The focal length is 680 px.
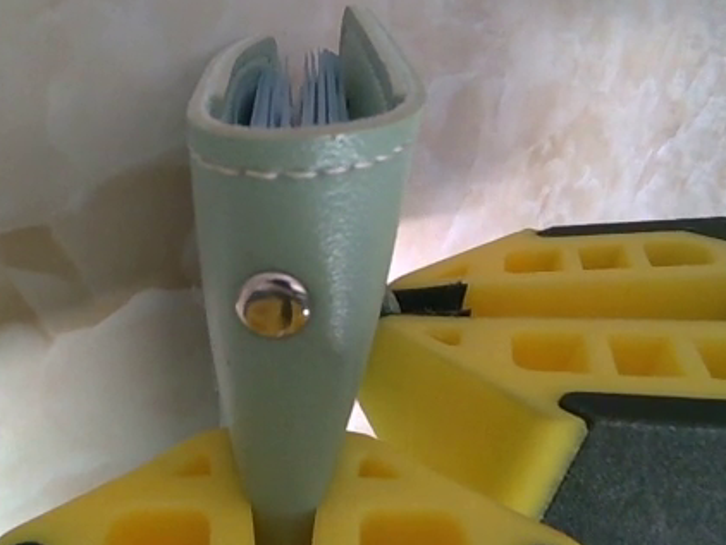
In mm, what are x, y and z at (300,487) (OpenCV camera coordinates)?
(-7, 22, 70)

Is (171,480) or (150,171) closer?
(171,480)

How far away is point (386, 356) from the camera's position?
11.1 centimetres

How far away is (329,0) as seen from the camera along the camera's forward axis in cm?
13.1

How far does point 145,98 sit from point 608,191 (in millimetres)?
226

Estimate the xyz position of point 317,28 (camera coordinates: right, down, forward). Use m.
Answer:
(-0.009, -0.048, 0.131)

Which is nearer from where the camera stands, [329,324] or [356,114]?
[329,324]

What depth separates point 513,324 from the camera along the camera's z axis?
10.8 centimetres

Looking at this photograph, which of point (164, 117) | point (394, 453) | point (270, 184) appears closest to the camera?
point (270, 184)

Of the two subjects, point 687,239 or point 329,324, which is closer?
point 329,324

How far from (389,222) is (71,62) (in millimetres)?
61

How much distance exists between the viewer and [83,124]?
9.9cm

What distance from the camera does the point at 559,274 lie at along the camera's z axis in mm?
123

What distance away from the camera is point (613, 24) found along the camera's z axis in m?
0.241

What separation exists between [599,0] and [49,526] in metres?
0.227

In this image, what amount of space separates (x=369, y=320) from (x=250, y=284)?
13 millimetres

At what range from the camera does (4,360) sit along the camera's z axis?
0.331ft

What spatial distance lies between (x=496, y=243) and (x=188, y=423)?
0.072 meters

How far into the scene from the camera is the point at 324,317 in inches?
2.44

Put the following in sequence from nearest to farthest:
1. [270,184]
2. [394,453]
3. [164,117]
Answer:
[270,184] → [394,453] → [164,117]

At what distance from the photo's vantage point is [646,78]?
0.283 metres

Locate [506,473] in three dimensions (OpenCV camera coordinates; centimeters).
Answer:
(1.8, 2.6, 9.3)
